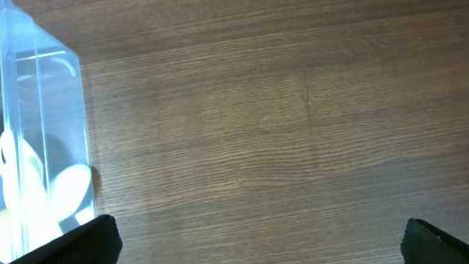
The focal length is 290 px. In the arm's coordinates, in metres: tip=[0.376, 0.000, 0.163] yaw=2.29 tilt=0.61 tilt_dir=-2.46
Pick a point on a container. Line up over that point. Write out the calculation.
Container: at (32, 183)
Where the gripper would land: (255, 197)
Error right in the image ≈ -0.186 m
Error up in the image ≈ 0.011 m
Image right, in the arm's axes = (cos(yaw), sin(yaw)) = (cos(2.29), sin(2.29)) = (-0.659, 0.752)
Image up, in the arm's axes = (-sin(yaw), cos(yaw)) = (-0.752, -0.659)
Move = error right × image right + error up × image up = -0.186 × (-0.659, 0.752) + 0.011 × (-0.752, -0.659) = (0.114, -0.147) m
Goal = tip + move = (0.376, 0.000) + (0.114, -0.147) = (0.490, -0.147) m
Distance to move = √(0.114² + (-0.147)²) = 0.186 m
Already lined up (within 0.02 m)? 0.186 ≥ 0.02, so no
